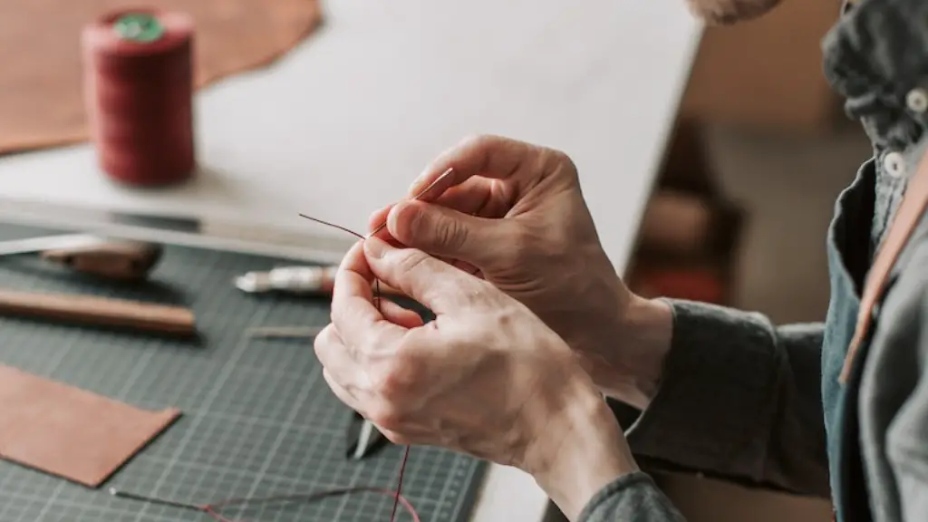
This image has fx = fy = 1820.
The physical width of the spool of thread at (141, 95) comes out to 6.8 centimetres.
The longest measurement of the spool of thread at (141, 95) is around 11.3 centimetres.
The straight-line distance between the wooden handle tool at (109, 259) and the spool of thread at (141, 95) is 12.1 centimetres.
